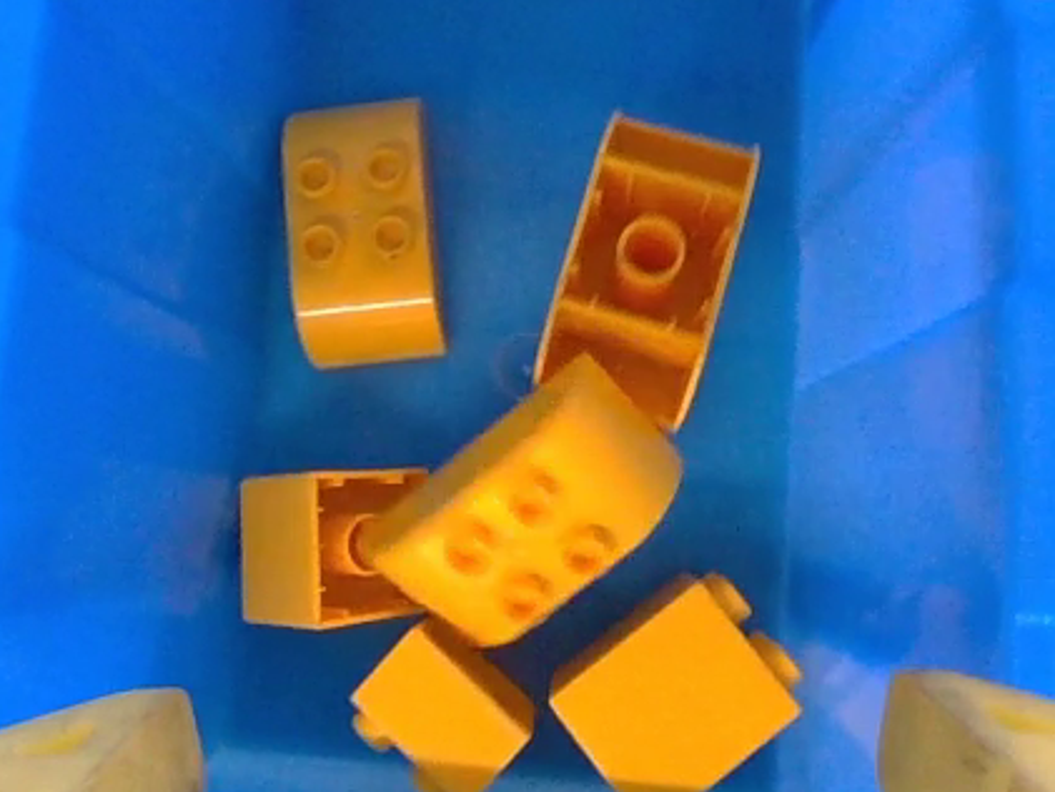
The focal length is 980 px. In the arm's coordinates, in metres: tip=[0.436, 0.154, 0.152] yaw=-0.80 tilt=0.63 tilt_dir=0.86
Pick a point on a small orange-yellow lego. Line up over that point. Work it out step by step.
Small orange-yellow lego: pixel (677, 695)
Spot straight below the gripper: (574, 617)
Error right in the picture ~ 0.020 m
Error up in the picture ~ -0.012 m
Picture right, in the arm's axes = (cos(yaw), sin(yaw)) = (cos(-0.80), sin(-0.80)) = (0.697, -0.717)
Picture up, in the arm's axes = (-sin(yaw), cos(yaw)) = (0.717, 0.697)
Move = error right * picture right + error up * picture up = 0.020 * (0.697, -0.717) + (-0.012) * (0.717, 0.697) = (0.005, -0.023) m
Goal = tip + move = (0.436, 0.154) + (0.005, -0.023) = (0.441, 0.131) m
Length of the move = sqrt(0.005**2 + (-0.023)**2) = 0.024 m
Lined up before the move (within 0.02 m)? 0.024 >= 0.02, so no
